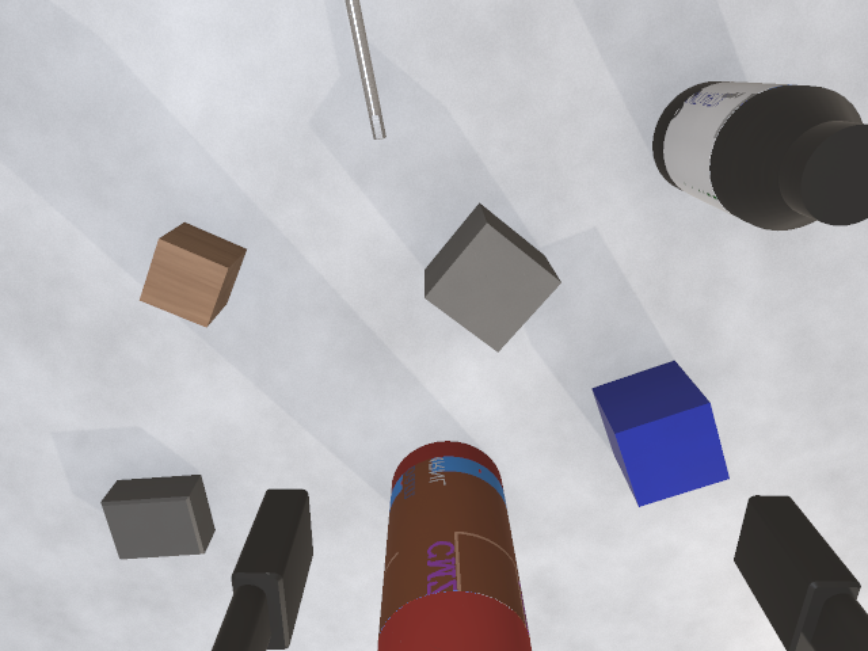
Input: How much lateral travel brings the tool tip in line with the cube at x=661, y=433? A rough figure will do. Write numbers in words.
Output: nine centimetres right
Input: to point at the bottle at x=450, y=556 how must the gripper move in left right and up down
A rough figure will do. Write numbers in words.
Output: one centimetre left, twelve centimetres down
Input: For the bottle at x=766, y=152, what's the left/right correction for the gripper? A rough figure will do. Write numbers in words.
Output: nine centimetres right
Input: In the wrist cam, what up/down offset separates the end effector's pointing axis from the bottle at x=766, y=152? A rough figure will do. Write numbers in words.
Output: four centimetres up
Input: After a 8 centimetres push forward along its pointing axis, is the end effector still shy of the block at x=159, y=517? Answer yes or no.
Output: yes
